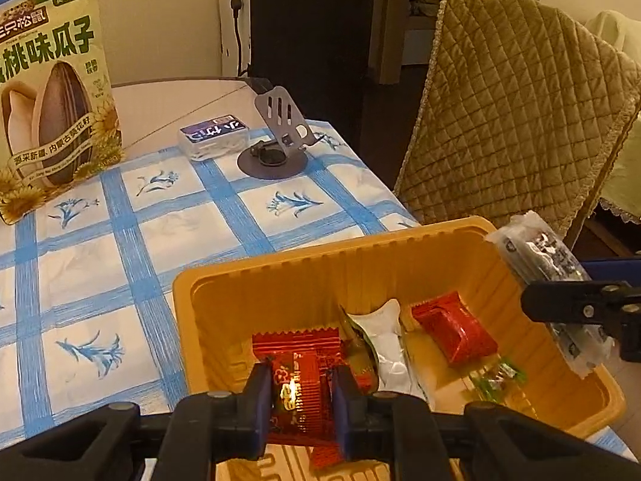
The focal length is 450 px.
Prompt: what's the real distance the tall sunflower-seed bag at (25, 69) to the orange tray at (293, 289)
Response: Looks like 37.4 centimeters.

Prompt: How wide must the gripper open to fit around the red packet at (444, 317)?
Response: 3.6 centimeters wide.

Prompt: What's the distance from my viewpoint to the tall sunflower-seed bag?
Response: Estimated at 38.6 centimeters.

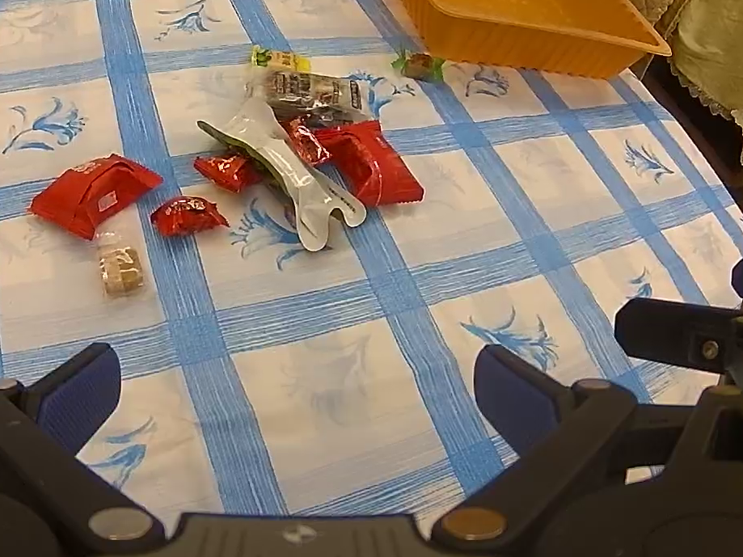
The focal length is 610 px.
Prompt: How wide must the gripper open to fit around the red snack packet at (86, 194)?
Response: 3.5 centimeters wide.

Prompt: What's the distance from my viewpoint to the red snack packet at (86, 194)?
Response: Estimated at 32.0 centimeters.

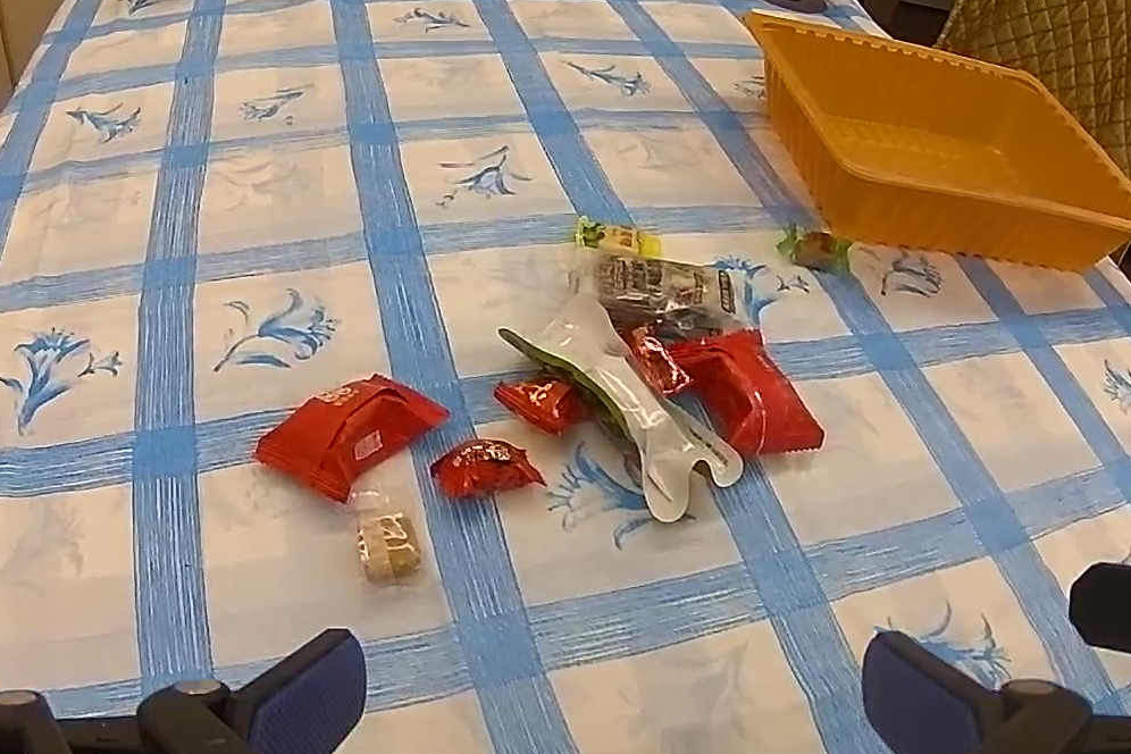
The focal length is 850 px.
Prompt: What's the distance from my viewpoint to the red snack packet at (355, 426)?
Response: Estimated at 31.6 centimeters.

